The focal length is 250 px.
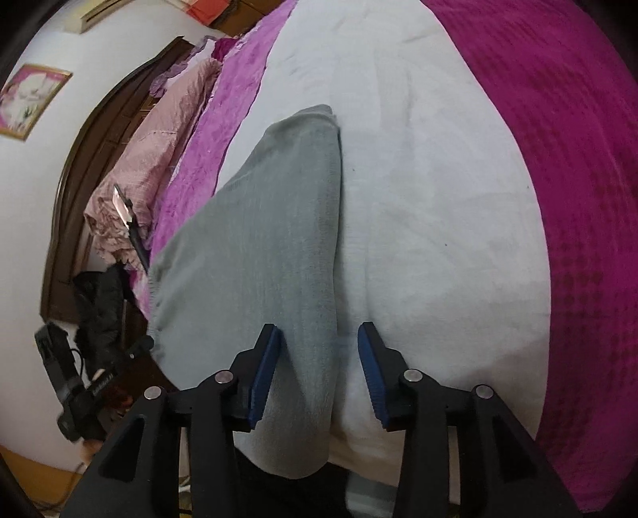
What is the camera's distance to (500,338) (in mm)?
62

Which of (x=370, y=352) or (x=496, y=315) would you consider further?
(x=370, y=352)

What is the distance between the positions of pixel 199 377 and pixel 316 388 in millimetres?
130

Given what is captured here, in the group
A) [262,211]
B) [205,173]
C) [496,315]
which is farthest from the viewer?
[205,173]

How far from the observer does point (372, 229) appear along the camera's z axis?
0.104 m

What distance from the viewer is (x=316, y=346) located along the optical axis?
0.348 ft

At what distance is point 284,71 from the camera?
24.8cm

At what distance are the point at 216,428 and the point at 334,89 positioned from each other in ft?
0.700

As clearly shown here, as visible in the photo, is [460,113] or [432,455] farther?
[460,113]

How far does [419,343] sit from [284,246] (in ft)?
0.278

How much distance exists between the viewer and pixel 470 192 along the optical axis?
0.076 metres

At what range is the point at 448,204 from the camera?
0.266 feet

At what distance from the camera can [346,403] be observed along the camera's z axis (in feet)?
0.320

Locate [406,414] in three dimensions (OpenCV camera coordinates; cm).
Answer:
(2.7, 4.5, 6.1)

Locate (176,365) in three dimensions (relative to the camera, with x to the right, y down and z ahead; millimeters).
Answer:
(-151, 103, 213)

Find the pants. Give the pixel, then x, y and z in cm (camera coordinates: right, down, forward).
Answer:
(271,255), at (-2.7, -0.7, 13.9)

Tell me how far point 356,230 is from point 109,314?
36.71 inches

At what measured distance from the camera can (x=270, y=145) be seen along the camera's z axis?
0.161 metres
